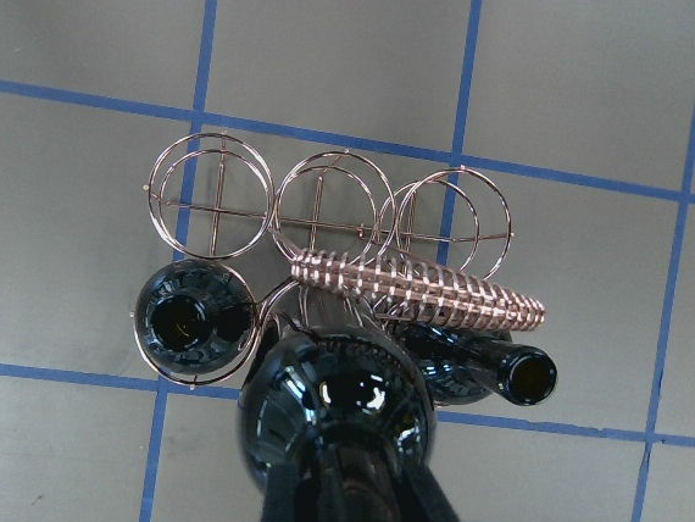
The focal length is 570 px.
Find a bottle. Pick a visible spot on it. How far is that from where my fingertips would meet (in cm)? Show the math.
Where the fingertips would meet: pixel (349, 497), depth ≈ 16.0 cm
Bottle: pixel (195, 316), depth ≈ 25.2 cm
Ahead = object depth - fingertip depth = 25.2 - 16.0 = 9.2 cm
Right of the fingertips ≈ -6.1 cm
Down from the fingertips ≈ -4.7 cm
Straight-line distance = √(ahead² + right² + down²) = √(9.2² + (-6.1)² + (-4.7)²) = 12.0 cm
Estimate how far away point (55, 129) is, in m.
0.48
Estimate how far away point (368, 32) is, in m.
0.51
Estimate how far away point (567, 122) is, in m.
0.54
